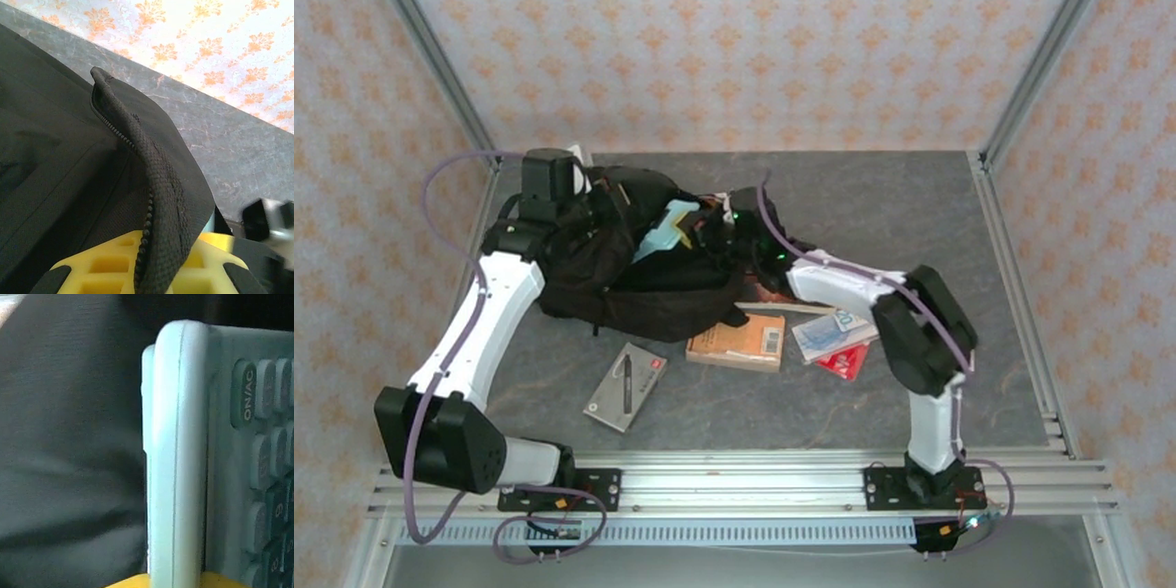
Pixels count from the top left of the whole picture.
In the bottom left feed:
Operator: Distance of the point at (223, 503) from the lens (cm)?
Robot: 9.3 cm
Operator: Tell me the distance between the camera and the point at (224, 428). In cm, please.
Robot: 8.6 cm
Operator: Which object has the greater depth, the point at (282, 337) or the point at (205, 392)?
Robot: The point at (282, 337)
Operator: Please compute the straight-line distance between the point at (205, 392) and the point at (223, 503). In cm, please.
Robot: 3.9 cm
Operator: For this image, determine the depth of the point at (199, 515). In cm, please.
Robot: 6.5 cm
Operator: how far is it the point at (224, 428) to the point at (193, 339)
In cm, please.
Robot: 3.0 cm
